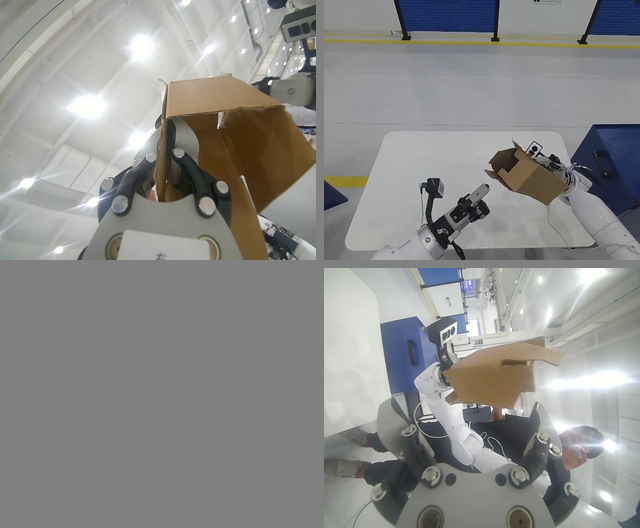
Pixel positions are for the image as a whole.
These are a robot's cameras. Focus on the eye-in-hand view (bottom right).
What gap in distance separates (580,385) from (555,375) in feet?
4.200

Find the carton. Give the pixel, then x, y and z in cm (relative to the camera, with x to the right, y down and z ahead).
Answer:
[492, 379], at (1.9, -2.5, 15.6)

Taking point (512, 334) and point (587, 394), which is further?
point (512, 334)

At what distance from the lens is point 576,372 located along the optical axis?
16.258 feet

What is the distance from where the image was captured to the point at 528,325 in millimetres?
5840

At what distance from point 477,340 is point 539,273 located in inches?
143.96

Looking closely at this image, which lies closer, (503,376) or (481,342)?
(503,376)

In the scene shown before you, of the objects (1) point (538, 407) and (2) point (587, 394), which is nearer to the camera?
(1) point (538, 407)

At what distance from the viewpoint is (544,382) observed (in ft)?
21.221

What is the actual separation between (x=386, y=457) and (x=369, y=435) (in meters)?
0.516

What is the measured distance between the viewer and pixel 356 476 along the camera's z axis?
0.794 meters

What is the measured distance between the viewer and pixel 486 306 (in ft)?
20.573

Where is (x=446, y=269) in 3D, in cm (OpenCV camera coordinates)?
(-74.3, -311.2, 263.0)

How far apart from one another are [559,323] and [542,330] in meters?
0.747

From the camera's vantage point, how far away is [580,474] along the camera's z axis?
13.672 ft

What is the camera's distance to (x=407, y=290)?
222.9 cm

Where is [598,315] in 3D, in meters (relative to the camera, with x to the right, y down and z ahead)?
(4.228, -2.903, 3.651)

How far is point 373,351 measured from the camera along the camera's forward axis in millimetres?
483
